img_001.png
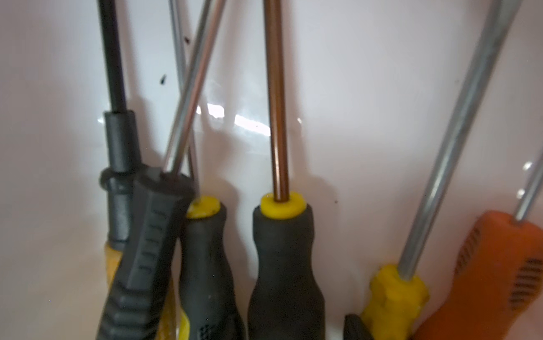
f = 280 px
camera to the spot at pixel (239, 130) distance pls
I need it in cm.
8.6
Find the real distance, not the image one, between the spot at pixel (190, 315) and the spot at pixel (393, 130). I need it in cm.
8.1
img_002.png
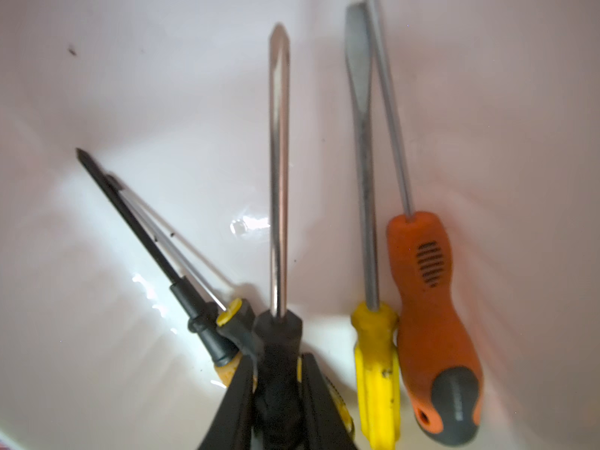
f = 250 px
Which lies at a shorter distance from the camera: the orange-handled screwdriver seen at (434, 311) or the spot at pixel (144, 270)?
orange-handled screwdriver seen at (434, 311)
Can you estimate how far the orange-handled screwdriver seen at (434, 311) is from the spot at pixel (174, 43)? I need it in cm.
12.9
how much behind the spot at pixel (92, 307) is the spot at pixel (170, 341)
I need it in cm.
2.1
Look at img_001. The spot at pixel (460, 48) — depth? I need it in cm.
6.9
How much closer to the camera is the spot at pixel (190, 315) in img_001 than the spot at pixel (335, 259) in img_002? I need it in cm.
2.2
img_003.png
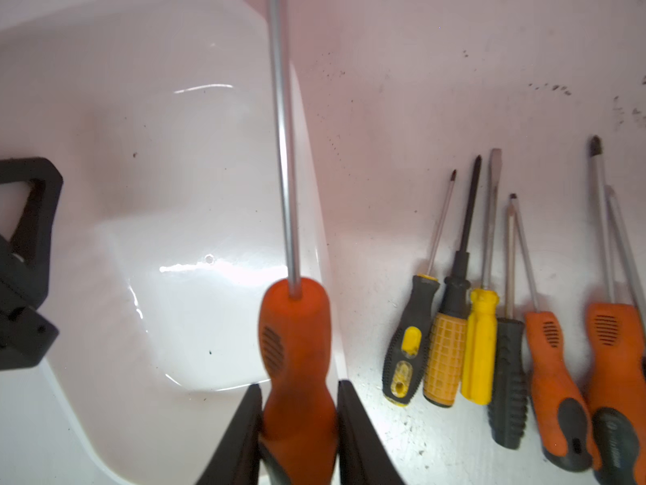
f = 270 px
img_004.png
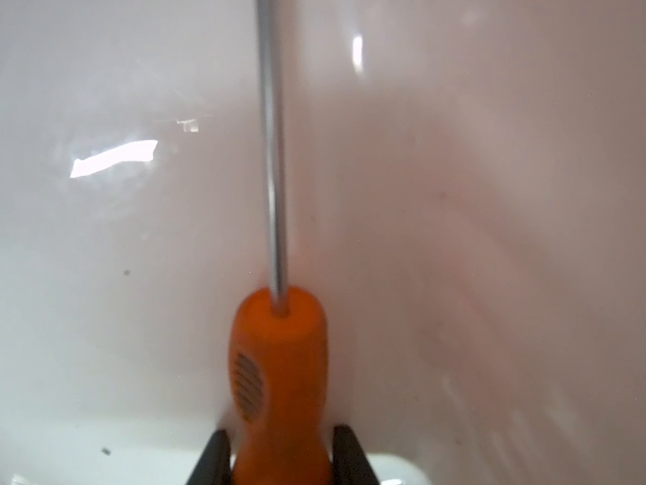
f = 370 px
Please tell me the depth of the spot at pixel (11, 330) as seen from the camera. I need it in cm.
7.6
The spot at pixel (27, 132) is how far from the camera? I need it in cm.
5.9
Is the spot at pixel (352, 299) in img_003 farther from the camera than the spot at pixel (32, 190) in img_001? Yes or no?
yes
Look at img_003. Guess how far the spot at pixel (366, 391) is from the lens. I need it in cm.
21.0
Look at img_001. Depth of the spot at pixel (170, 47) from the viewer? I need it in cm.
8.2
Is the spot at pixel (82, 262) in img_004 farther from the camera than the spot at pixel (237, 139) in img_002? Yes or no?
no
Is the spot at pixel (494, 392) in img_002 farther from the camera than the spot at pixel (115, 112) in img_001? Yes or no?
yes
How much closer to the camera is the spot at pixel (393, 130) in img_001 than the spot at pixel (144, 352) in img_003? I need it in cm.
12.0
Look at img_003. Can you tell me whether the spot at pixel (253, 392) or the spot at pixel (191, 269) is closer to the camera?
spot at pixel (253, 392)
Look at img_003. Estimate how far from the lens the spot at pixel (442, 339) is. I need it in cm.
18.6
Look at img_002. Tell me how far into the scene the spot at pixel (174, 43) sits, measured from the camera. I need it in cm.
8.6
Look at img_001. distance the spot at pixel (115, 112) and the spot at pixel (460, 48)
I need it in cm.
9.6
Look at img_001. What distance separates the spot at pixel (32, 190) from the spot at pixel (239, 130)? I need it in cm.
6.5
